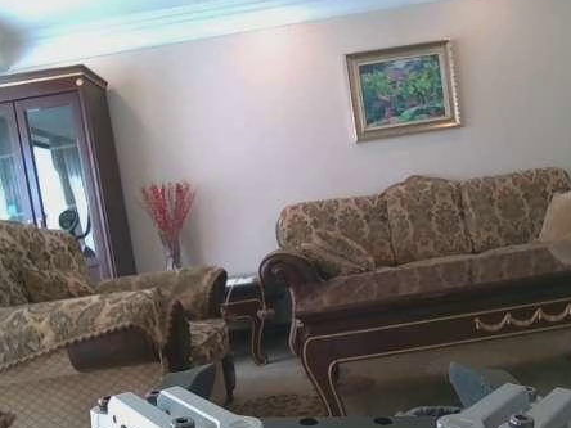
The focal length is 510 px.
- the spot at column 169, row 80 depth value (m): 3.84
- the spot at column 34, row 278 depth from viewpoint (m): 1.88
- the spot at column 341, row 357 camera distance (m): 1.70
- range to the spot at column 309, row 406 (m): 2.12
